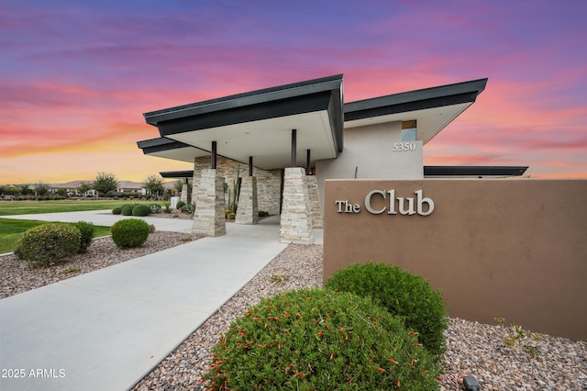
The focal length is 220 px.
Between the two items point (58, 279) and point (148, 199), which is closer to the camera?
point (58, 279)

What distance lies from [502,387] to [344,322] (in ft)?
6.68

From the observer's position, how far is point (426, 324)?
2.20 m

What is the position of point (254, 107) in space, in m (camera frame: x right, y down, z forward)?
(-1.21, -2.73, 6.89)

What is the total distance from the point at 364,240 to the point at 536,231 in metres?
2.29

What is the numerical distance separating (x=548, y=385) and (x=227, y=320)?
3.55 meters

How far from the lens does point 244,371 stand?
4.32ft

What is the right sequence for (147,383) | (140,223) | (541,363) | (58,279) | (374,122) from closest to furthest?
(147,383) < (541,363) < (58,279) < (140,223) < (374,122)

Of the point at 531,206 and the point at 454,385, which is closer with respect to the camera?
the point at 454,385

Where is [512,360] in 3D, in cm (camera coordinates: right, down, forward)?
(248, 186, 251)

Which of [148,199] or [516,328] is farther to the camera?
[148,199]

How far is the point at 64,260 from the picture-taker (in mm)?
5520

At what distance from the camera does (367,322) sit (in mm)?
1504

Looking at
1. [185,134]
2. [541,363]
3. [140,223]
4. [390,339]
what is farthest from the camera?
[185,134]

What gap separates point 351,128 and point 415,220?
35.5 feet

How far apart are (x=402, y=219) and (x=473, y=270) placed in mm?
1213

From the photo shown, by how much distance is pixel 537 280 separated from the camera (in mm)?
3098

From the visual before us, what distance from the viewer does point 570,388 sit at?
2.17 meters

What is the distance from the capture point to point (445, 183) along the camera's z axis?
3426 mm

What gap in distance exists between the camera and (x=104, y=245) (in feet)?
23.3

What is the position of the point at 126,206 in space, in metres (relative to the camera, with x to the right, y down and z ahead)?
(-13.00, 0.82, 17.19)

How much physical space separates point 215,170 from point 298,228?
174 inches

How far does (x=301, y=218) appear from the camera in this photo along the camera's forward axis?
27.2 ft
